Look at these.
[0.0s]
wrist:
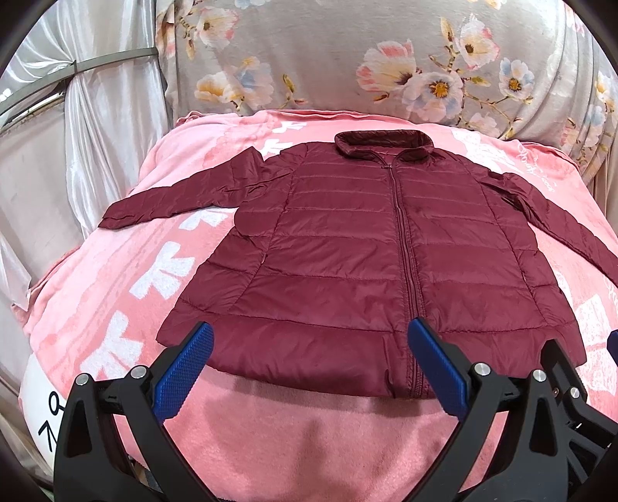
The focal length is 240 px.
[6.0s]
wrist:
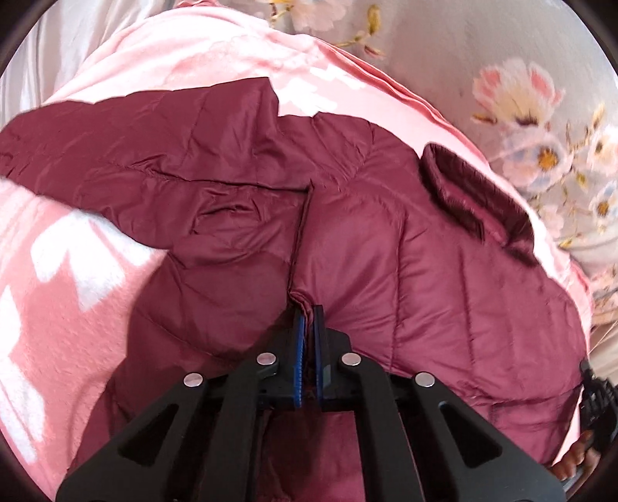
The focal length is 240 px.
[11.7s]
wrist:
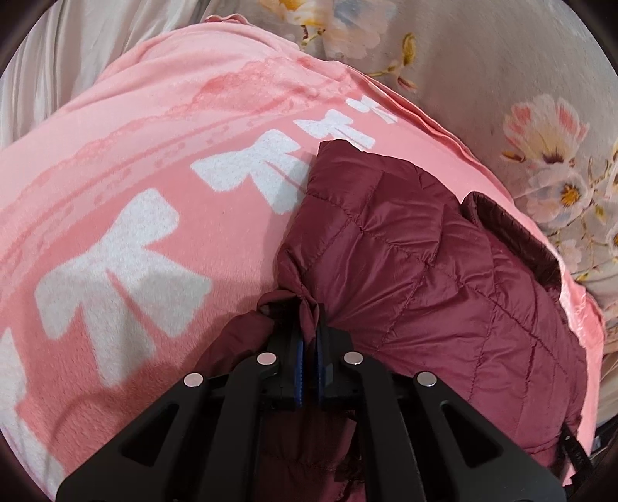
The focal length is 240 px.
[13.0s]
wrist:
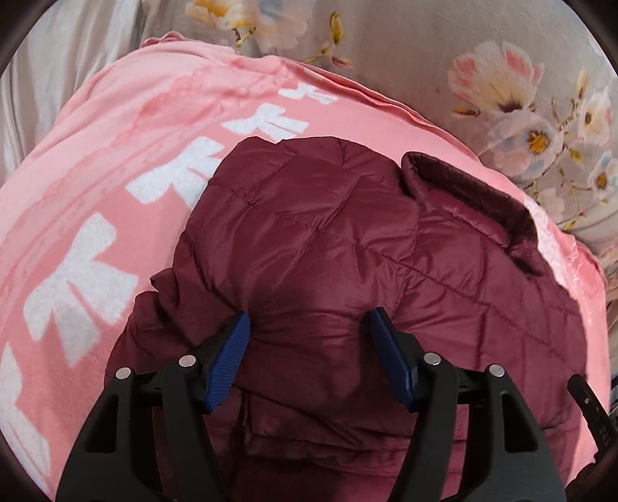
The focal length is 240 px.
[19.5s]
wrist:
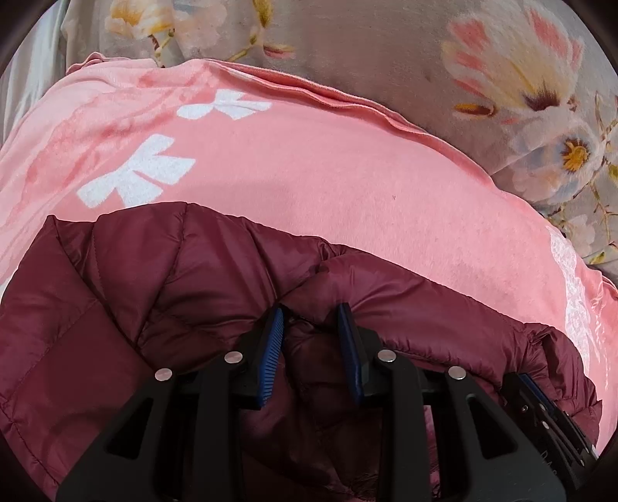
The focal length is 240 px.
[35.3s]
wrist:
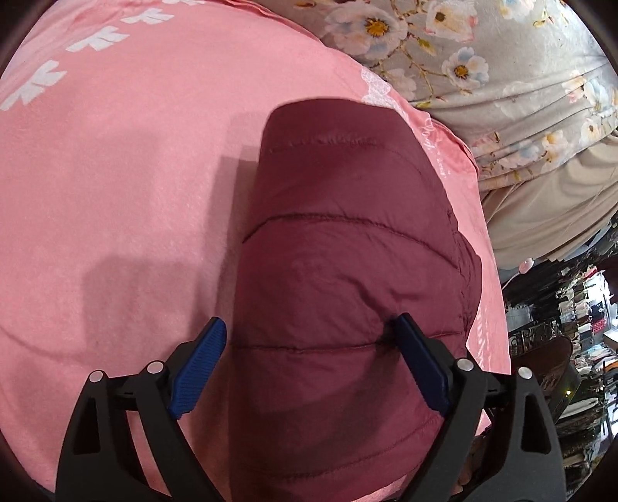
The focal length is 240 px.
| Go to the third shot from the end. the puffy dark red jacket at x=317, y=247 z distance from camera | 12.9 cm |
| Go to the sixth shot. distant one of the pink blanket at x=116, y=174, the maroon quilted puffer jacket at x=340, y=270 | the pink blanket |
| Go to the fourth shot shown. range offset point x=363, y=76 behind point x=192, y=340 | 26.9 cm |
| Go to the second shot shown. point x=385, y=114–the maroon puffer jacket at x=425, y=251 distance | 27.4 cm |
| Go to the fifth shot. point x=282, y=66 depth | 25.1 cm |
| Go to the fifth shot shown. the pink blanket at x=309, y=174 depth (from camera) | 18.9 cm |
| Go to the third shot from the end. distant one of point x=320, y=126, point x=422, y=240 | point x=320, y=126 |
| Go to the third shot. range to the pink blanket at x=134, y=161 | 14.9 cm |
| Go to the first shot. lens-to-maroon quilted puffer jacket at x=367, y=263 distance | 25.2 cm |
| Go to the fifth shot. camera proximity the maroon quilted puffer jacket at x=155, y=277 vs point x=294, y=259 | the maroon quilted puffer jacket at x=155, y=277 |
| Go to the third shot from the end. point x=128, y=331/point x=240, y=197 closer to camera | point x=128, y=331 |
